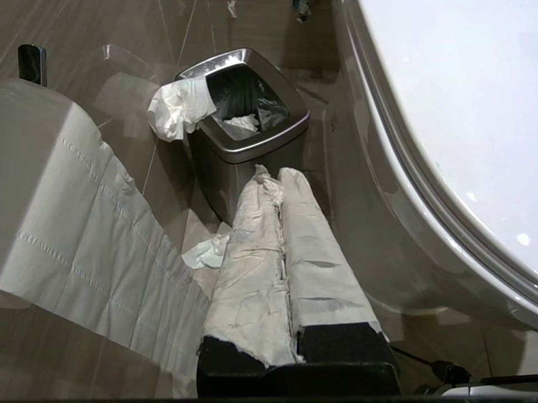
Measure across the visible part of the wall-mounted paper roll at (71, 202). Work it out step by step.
Actual size ≈ 9.8 cm
Edges: (39, 305), (96, 127)
Size in pixels = √((96 − 39)² + (305 − 127)²) = 187 px
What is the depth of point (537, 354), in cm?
71.0
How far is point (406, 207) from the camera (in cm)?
39.1
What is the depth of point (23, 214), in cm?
16.0
